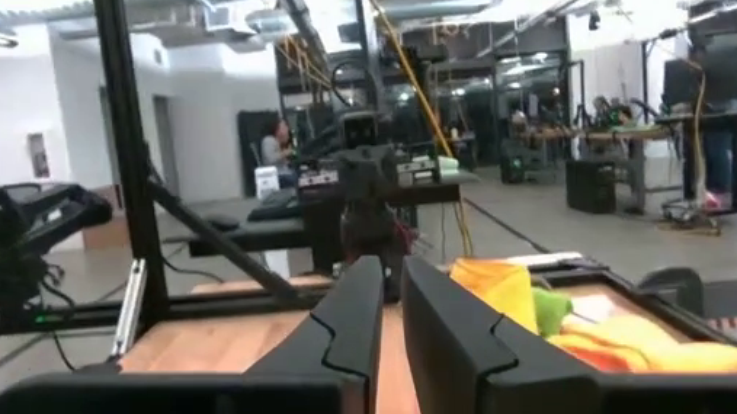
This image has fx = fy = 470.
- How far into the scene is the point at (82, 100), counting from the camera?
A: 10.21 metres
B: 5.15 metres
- B
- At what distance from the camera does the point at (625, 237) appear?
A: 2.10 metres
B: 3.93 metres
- B
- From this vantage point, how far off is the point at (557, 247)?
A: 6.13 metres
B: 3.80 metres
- B
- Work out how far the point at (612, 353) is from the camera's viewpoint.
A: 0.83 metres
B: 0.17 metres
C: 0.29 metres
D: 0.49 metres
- C
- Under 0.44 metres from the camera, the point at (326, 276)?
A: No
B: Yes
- A
